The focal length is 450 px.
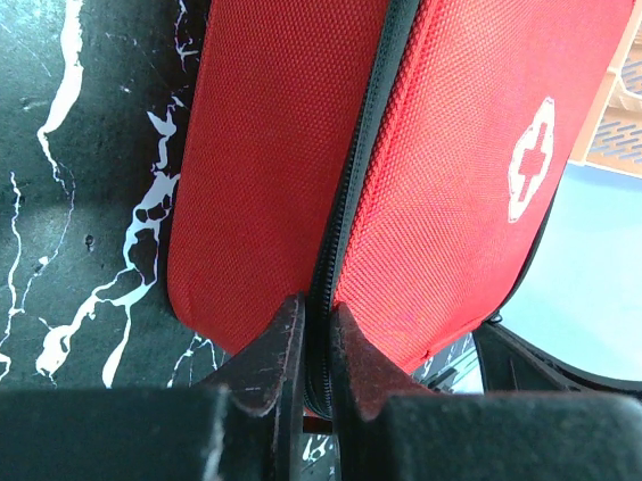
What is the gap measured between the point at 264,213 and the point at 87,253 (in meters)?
0.07

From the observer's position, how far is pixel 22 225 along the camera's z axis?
0.14 meters

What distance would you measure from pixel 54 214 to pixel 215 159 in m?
0.06

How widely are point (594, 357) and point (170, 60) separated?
830 millimetres

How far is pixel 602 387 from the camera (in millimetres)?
315

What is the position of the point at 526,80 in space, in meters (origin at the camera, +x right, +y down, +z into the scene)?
(0.082, -0.064, 0.177)

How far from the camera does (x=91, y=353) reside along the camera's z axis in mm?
181

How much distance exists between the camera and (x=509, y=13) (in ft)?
0.48

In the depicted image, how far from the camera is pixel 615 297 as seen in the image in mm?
723

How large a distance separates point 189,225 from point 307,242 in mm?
56

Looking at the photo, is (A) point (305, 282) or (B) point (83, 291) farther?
(B) point (83, 291)

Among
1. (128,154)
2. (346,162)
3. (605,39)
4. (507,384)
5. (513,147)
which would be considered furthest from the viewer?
(507,384)

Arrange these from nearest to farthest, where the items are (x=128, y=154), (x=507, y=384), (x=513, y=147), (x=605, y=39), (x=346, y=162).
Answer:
(x=346, y=162), (x=128, y=154), (x=513, y=147), (x=605, y=39), (x=507, y=384)

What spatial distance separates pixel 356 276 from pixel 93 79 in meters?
0.11

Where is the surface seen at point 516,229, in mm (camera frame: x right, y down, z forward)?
(111, -6, 252)

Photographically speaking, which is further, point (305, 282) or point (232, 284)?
point (232, 284)

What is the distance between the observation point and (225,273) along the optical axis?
0.17 meters

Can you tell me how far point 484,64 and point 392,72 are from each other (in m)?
0.04

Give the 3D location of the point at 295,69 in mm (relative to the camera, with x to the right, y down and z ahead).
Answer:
(-8, -51, 134)

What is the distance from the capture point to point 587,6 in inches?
7.86

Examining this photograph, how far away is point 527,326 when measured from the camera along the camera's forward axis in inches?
31.82

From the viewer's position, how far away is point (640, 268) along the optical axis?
2.299ft

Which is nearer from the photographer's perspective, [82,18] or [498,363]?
[82,18]
